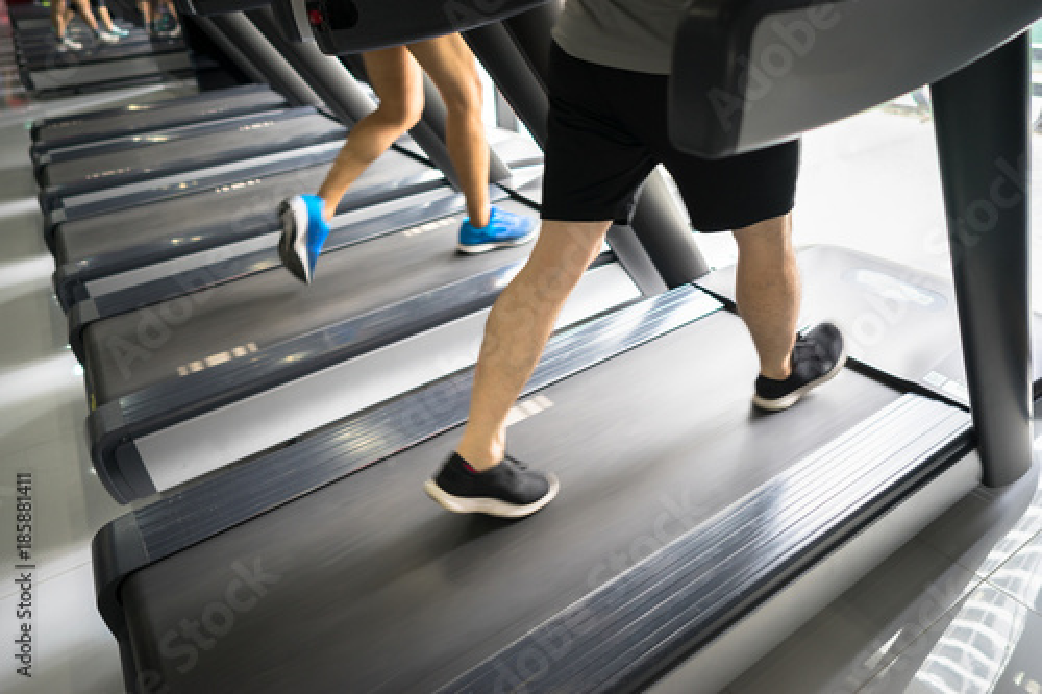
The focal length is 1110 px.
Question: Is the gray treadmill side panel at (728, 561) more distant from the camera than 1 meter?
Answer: yes

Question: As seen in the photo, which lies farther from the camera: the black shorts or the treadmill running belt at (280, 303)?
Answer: I think the treadmill running belt.

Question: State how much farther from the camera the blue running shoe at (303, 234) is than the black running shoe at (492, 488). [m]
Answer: Roughly 1.00 meters farther from the camera.

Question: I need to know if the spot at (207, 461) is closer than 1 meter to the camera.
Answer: no

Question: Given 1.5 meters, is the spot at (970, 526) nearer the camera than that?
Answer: no

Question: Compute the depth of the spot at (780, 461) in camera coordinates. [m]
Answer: Close to 2.28 meters.

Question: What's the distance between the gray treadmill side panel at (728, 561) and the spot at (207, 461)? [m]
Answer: Estimated: 1.31 meters.

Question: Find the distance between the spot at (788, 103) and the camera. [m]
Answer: It's about 1.42 meters away.

